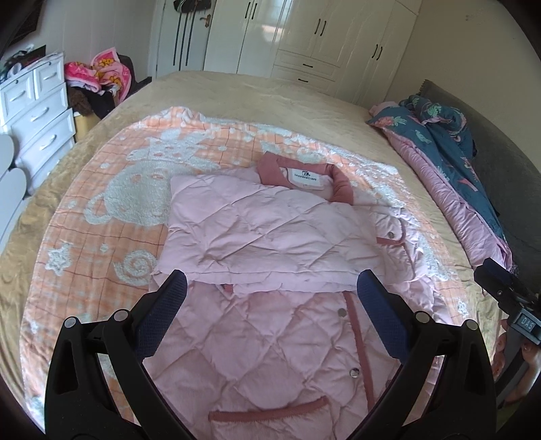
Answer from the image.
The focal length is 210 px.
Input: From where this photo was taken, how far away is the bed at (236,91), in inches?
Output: I'd estimate 37.6 in.
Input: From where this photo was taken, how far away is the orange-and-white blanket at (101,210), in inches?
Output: I'd estimate 12.1 in.
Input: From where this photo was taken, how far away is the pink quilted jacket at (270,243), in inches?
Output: I'd estimate 11.2 in.
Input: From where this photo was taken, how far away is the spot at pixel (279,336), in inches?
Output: I'd estimate 9.4 in.
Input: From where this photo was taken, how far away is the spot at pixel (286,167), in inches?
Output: I'd estimate 19.5 in.
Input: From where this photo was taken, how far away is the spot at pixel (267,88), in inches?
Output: I'd estimate 44.5 in.
